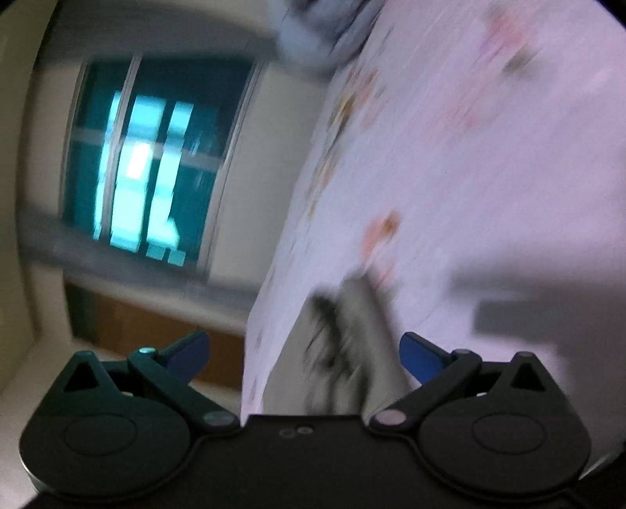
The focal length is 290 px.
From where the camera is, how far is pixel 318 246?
614 millimetres

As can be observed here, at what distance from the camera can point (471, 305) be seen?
0.545ft

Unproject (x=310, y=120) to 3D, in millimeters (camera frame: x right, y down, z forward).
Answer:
(31, -913, 1670)

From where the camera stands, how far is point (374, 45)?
0.56 m

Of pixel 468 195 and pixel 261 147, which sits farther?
pixel 261 147

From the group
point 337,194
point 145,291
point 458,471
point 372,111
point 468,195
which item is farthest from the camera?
point 145,291

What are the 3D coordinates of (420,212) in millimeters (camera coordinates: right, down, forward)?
(106, -49, 253)

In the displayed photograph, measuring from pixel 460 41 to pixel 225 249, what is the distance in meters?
1.98

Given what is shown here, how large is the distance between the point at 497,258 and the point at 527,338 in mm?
56

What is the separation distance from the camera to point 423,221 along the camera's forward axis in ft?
0.80

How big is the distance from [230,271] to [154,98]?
4.666 feet

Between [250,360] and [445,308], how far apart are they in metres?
1.24

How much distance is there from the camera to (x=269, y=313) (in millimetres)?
1092

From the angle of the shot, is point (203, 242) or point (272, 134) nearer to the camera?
point (272, 134)

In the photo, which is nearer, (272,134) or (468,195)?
(468,195)

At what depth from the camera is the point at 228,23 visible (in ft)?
4.27

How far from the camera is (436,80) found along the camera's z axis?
259mm

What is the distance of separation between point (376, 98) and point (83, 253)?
232.9 cm

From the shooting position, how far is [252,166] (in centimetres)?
179.5

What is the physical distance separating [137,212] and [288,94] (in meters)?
1.42

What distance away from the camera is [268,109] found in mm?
1643

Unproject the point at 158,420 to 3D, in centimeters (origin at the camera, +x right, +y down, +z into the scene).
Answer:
(-3.2, 3.3, 5.1)

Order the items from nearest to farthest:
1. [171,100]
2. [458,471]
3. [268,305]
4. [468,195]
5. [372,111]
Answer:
[458,471], [468,195], [372,111], [268,305], [171,100]
